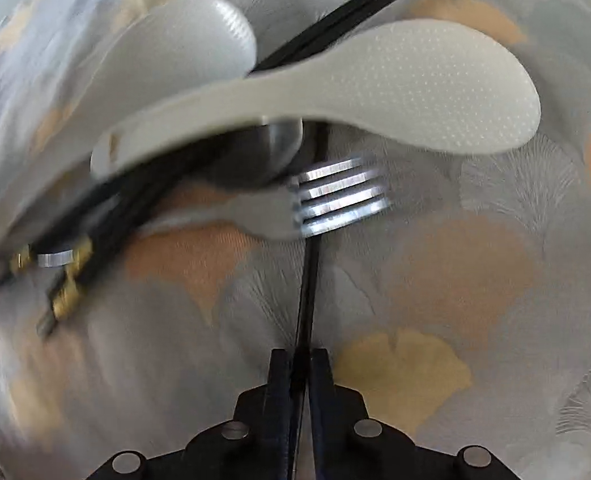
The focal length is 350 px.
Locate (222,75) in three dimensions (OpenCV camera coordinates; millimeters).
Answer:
(-31, -73, 139)

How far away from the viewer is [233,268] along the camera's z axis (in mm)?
138

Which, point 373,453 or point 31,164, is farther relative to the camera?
point 31,164

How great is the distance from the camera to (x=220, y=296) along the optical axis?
138mm

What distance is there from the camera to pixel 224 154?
132 millimetres

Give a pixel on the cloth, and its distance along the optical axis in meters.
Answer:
(572, 267), 0.117 meters

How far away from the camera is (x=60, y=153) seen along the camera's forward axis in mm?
153

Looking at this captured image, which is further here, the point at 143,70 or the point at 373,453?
the point at 143,70

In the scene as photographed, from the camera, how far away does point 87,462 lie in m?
0.147

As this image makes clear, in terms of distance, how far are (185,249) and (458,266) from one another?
0.110 m

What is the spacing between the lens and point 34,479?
0.155 m

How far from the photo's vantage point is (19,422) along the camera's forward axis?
0.157 m

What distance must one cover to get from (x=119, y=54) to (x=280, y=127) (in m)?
0.106

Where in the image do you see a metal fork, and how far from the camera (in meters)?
(334,199), 0.123 meters

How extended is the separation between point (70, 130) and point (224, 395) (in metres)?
0.157

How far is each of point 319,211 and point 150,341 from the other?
0.094 m

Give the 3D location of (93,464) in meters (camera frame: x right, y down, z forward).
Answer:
(-0.118, 0.128, 0.146)

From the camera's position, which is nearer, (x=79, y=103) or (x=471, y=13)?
(x=471, y=13)

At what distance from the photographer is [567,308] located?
4.57 inches
